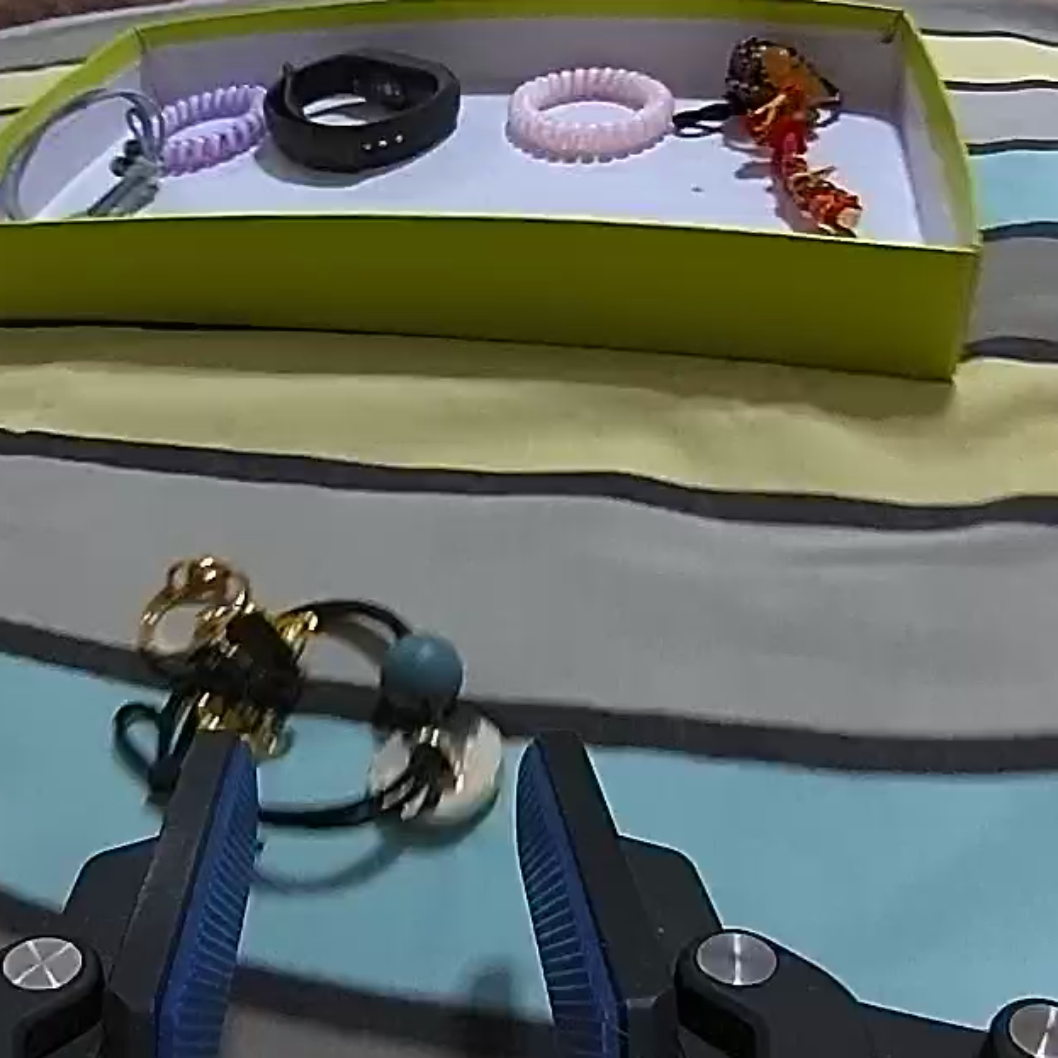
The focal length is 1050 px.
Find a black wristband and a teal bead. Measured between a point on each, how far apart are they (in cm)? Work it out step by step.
Black wristband: pixel (408, 101), depth ≈ 32.0 cm
Teal bead: pixel (418, 683), depth ≈ 16.3 cm
Gap across the image ≈ 15.8 cm
Depth gap = 32.0 - 16.3 = 15.7 cm
Straight-line distance = sqrt(gap across the image^2 + depth gap^2) = sqrt(15.8^2 + 15.7^2) = 22.3 cm
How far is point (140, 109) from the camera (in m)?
0.367
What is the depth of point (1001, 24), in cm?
32.4
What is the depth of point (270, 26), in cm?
34.8
